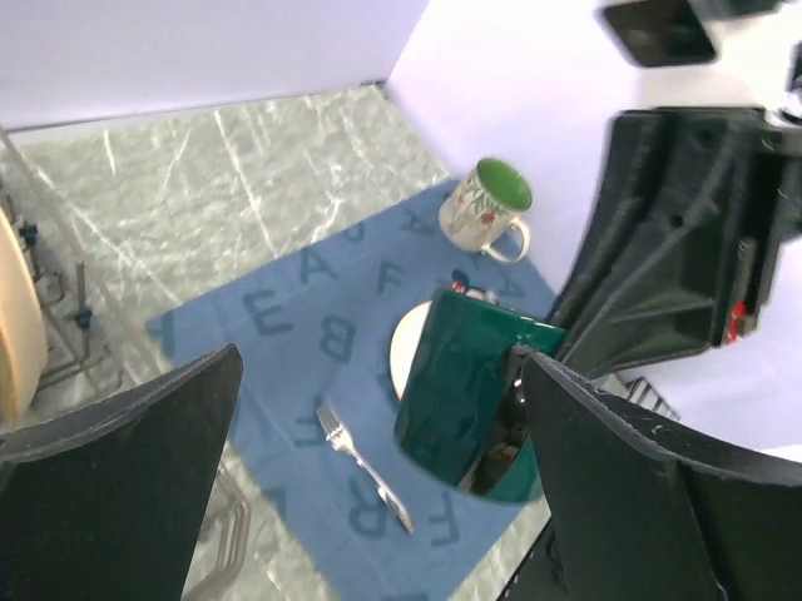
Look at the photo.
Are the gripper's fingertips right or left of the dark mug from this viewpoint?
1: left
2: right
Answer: 1
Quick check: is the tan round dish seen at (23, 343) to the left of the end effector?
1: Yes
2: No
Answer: 1
